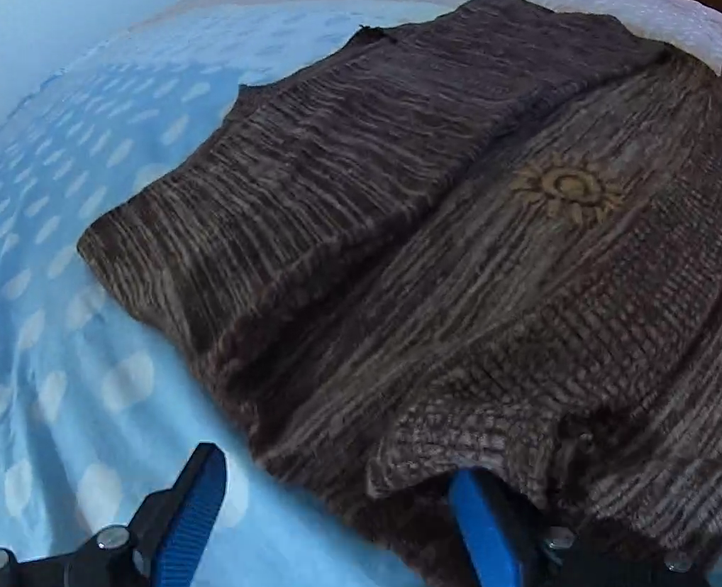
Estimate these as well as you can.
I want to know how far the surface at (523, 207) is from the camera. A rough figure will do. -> Measured from the camera, the surface at (523, 207) is 7 in away.
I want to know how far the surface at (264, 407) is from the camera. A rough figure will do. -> Measured from the camera, the surface at (264, 407) is 5 in away.
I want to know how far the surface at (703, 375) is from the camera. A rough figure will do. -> Measured from the camera, the surface at (703, 375) is 4 in away.
